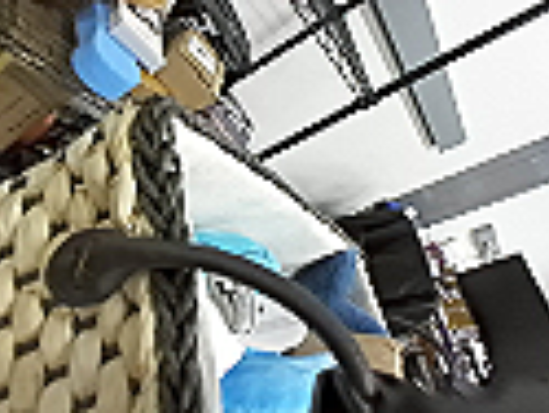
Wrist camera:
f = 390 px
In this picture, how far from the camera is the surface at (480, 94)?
Its depth is about 1.473 metres.

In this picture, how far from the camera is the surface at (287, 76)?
Its depth is about 1.319 metres.

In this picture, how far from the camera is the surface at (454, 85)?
Its depth is about 1.414 metres.

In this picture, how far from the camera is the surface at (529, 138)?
Its depth is about 1.752 metres.

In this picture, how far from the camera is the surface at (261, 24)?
Its depth is about 1.142 metres.

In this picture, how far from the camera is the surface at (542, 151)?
Its depth is about 1.855 metres.

